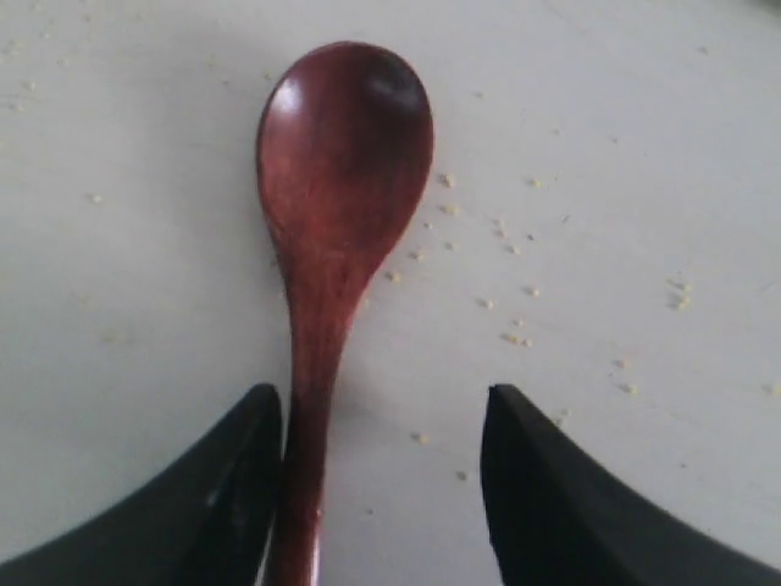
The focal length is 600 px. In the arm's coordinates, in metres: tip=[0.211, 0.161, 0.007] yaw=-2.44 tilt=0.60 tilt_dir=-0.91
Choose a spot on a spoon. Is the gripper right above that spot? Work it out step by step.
Spoon: pixel (345, 134)
Going straight down, the gripper lands at: (381, 425)
Error right in the picture ≈ -0.009 m
Error up in the picture ≈ 0.062 m
Picture right, in the arm's axes = (cos(yaw), sin(yaw)) = (cos(-2.44), sin(-2.44)) = (-0.764, -0.645)
Picture up, in the arm's axes = (-sin(yaw), cos(yaw)) = (0.645, -0.764)
Move = error right × picture right + error up × picture up = -0.009 × (-0.764, -0.645) + 0.062 × (0.645, -0.764) = (0.047, -0.042) m
Goal = tip + move = (0.211, 0.161) + (0.047, -0.042) = (0.258, 0.119) m
Distance to move = √(0.047² + (-0.042)²) = 0.063 m
Lined up (within 0.02 m)? 0.063 ≥ 0.02, so no
